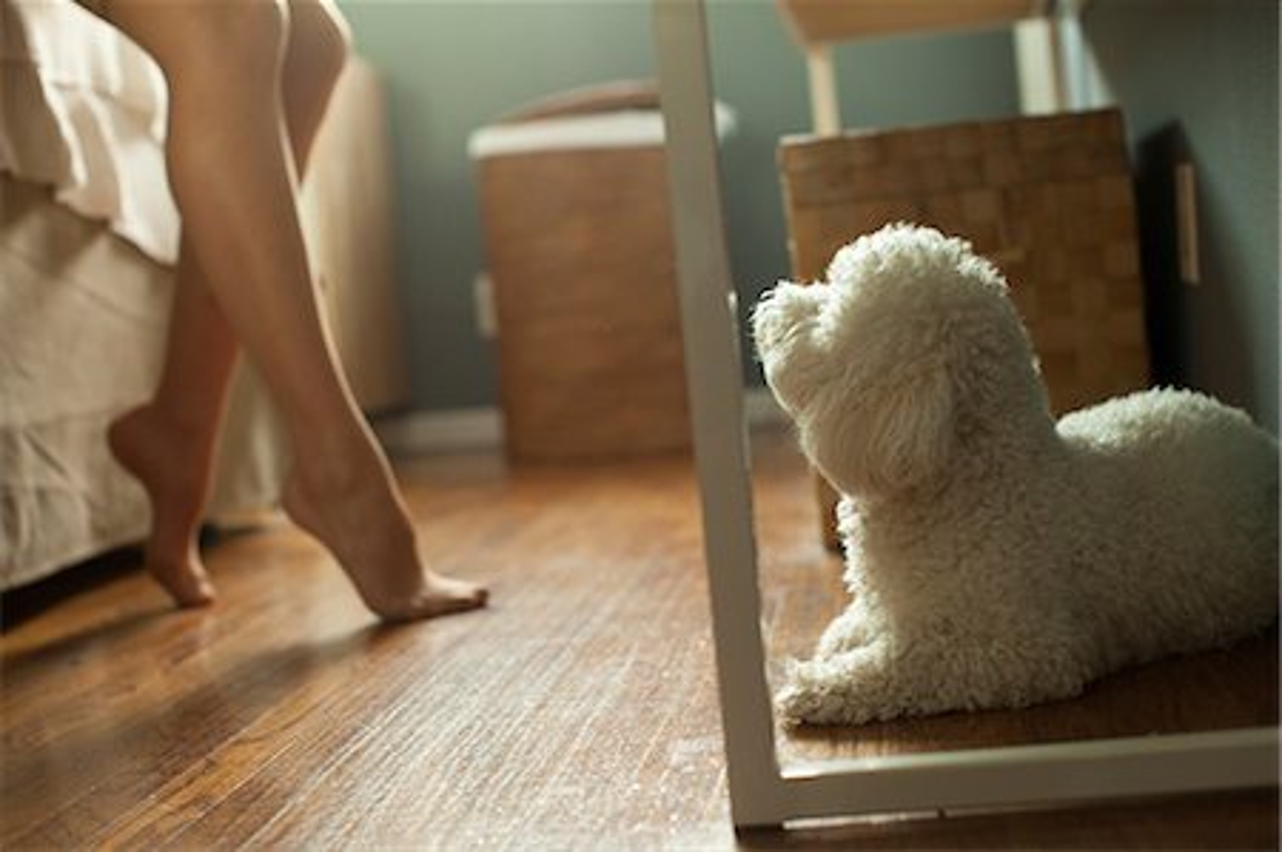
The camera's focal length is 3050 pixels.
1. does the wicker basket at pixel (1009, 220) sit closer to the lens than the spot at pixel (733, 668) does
No
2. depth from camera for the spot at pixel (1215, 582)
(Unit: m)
Around 2.771 metres
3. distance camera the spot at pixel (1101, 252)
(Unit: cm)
Around 341.8 centimetres
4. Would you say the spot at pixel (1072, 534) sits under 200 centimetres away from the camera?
No
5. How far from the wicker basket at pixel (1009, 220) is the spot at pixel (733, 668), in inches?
Around 35.2 inches
